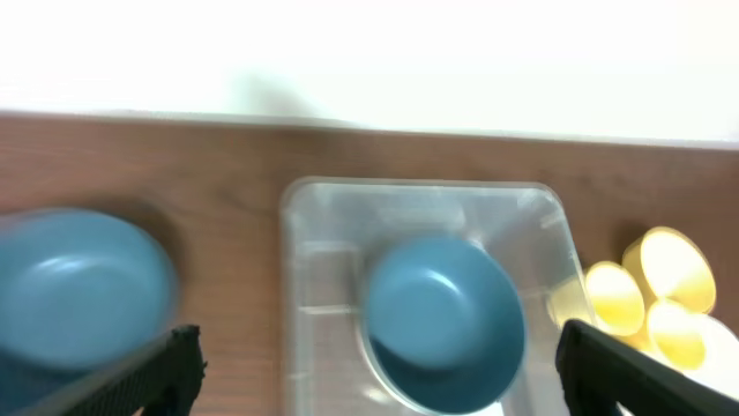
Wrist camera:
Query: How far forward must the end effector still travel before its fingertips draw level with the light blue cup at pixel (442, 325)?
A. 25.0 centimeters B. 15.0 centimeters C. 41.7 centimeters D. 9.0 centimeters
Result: A
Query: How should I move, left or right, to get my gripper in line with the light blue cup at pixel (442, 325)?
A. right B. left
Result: A
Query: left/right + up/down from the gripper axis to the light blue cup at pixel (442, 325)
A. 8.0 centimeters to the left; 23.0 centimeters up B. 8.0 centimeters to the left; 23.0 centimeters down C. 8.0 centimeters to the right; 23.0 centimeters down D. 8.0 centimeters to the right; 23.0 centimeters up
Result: C
